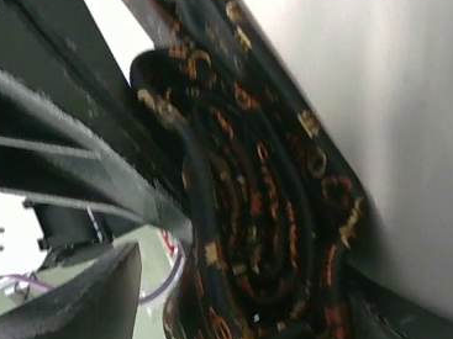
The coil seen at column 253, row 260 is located 3 centimetres from the end effector's fingertips.
